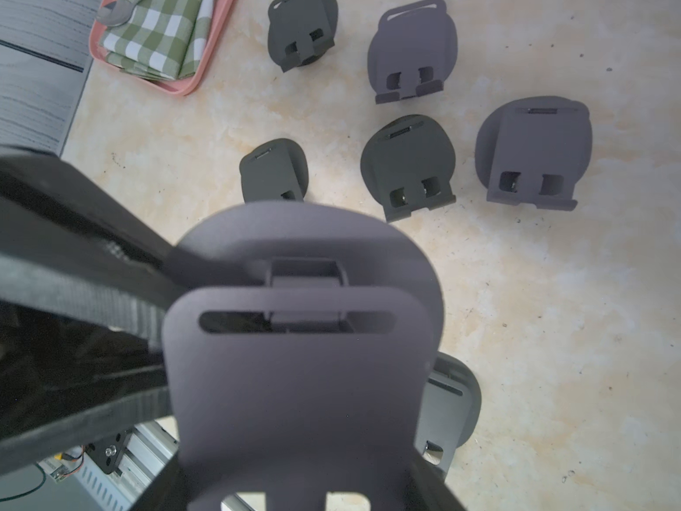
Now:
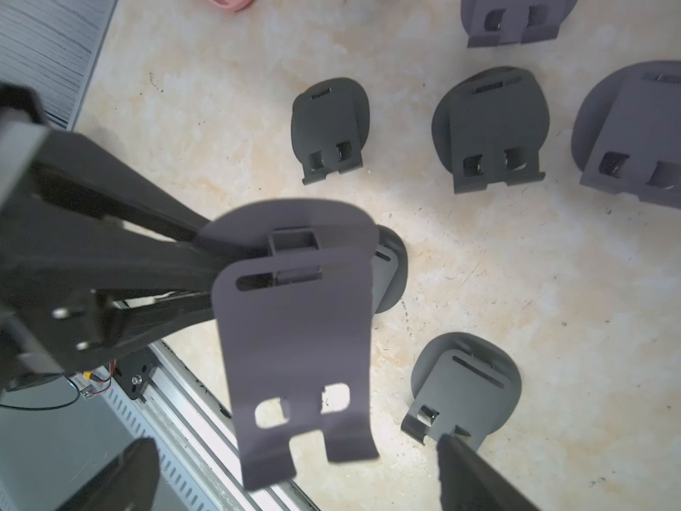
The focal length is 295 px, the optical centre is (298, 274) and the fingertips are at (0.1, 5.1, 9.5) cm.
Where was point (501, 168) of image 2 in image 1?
[422, 196]
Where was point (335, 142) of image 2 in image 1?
[279, 192]
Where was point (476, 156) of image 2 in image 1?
[399, 189]
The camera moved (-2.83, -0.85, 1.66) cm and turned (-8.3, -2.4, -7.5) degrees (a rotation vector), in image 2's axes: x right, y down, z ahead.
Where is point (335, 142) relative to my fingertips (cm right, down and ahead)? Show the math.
Match in image 1: (279, 192)
Lens distortion: small
Without the rotation = (279, 192) rotated by (8.3, 2.4, 7.5) degrees = (305, 143)
Disparity in x = 305 - 335 = -30 px
Pixels from centre = 305 - 298 = 7 px
Depth = (focal length * move right - pixels from centre * move ahead) / disparity = (295 * (-2.83) - 7 * 1.66) / (-30) = (-834.85 - 11.62) / (-30) = -846.47 / (-30) = 28.2 cm
Right of the camera: about 3.5 cm
Down from the camera: about -11.8 cm
Offset = (right, down, depth) - fingertips = (3.5, -11.8, 28.2) - (0.1, 5.1, 9.5) = (3.4, -16.9, 18.7) cm
Would the fingertips close on that exact spot? no
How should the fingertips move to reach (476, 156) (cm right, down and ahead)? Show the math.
Match in image 1: (399, 189)
Lens distortion: small
Without the rotation = (399, 189) rotated by (8.3, 2.4, 7.5) degrees = (433, 155)
Disparity in x = 433 - 476 = -43 px
Pixels from centre = 433 - 298 = 135 px
Depth = (focal length * move right - pixels from centre * move ahead) / disparity = (295 * (-2.83) - 135 * 1.66) / (-43) = (-834.85 - 224.1) / (-43) = -1058.95 / (-43) = 24.6 cm
Right of the camera: about 14.9 cm
Down from the camera: about -9.3 cm
Offset = (right, down, depth) - fingertips = (14.9, -9.3, 24.6) - (0.1, 5.1, 9.5) = (14.8, -14.4, 15.1) cm
Would the fingertips close on that exact spot? no
